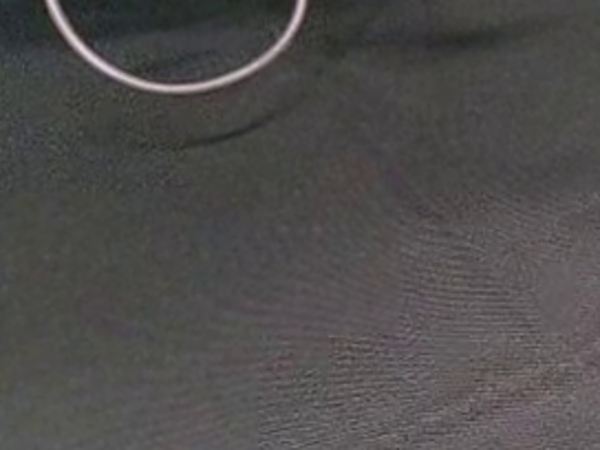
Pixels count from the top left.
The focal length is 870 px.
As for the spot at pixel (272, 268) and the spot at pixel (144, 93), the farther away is the spot at pixel (144, 93).
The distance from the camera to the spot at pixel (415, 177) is 293 mm.
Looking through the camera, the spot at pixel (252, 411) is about 231 mm away.
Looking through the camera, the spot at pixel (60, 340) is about 254 mm away.
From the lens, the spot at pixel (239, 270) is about 269 mm away.
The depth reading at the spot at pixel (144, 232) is 284 mm.
